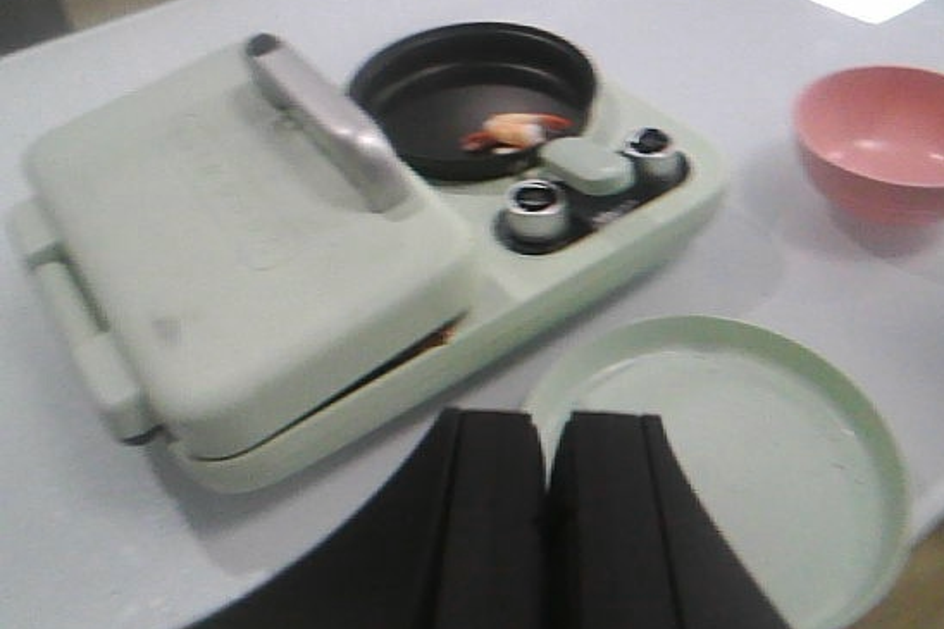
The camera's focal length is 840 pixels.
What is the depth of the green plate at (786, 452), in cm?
40.6
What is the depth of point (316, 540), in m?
0.41
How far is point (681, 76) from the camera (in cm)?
70.3
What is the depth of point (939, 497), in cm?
41.3
